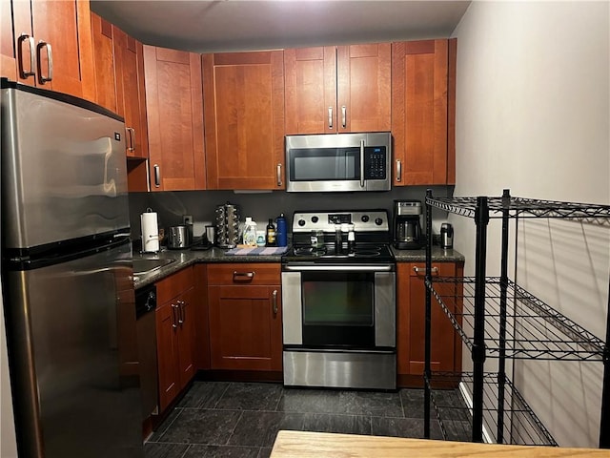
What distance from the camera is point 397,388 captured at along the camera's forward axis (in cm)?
296

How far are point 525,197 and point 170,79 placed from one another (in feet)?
7.84

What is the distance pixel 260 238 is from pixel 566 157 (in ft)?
7.78

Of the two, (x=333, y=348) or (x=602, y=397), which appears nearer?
(x=602, y=397)

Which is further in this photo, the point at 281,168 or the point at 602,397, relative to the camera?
the point at 281,168

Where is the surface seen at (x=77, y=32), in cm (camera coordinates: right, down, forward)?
(-96, -83, 187)

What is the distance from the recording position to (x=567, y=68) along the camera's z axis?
1431 millimetres

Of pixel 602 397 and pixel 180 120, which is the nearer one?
pixel 602 397

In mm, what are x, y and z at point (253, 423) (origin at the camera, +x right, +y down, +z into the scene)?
(-303, 1131, 2586)

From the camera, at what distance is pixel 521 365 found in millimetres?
1841

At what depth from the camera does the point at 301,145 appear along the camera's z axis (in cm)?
310

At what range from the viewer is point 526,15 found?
5.80ft

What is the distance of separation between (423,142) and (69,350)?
2.48 metres

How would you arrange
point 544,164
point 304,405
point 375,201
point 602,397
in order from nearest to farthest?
point 602,397 < point 544,164 < point 304,405 < point 375,201

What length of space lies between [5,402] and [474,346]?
1.33 m

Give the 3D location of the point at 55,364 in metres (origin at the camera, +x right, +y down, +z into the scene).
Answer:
(-0.77, 0.42, 1.37)

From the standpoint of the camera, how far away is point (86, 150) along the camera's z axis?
1529 millimetres

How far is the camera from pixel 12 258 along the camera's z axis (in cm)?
124

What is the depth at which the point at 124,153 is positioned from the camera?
1860mm

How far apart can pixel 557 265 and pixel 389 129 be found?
5.88ft

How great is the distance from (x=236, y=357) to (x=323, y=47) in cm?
223

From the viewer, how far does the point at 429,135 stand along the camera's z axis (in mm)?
3062

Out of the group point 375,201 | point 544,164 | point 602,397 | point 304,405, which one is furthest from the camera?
point 375,201
